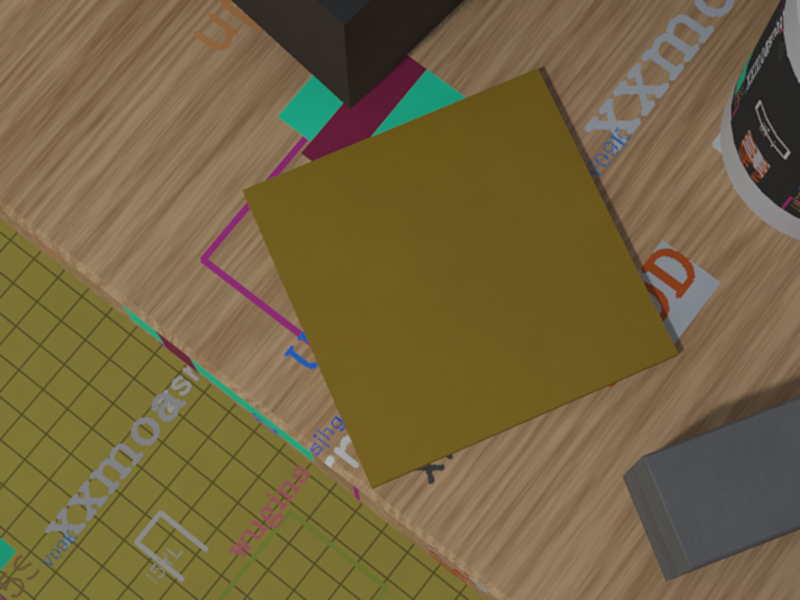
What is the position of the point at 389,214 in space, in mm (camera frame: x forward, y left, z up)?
(439, 3, 24)

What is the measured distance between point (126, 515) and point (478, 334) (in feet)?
2.117

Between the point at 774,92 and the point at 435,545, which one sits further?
the point at 435,545

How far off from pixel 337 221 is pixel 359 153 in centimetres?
2.1

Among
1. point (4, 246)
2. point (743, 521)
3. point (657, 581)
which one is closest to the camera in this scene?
point (743, 521)

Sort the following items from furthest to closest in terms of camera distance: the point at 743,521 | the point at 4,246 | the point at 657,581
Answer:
the point at 4,246
the point at 657,581
the point at 743,521

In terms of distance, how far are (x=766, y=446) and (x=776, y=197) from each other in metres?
0.073

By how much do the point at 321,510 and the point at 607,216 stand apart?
0.623 meters

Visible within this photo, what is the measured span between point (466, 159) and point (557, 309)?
0.163ft

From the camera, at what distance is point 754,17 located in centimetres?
45.7

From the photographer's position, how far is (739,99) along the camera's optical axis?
1.387 feet

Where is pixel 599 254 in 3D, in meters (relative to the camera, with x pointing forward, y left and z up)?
(0.436, -0.055, 0.013)

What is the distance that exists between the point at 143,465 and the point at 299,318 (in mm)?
631

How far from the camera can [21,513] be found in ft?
3.379

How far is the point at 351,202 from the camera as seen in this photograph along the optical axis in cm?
43.9

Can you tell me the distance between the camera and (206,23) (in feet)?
1.496

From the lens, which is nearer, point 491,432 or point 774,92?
point 774,92

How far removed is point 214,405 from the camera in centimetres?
104.8

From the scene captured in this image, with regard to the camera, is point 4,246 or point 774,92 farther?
point 4,246

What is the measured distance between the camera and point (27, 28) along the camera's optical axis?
0.456 m

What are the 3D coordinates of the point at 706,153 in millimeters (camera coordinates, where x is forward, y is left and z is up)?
(447, -86, 41)

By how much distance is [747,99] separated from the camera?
41.3cm

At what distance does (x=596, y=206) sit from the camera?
0.439 meters
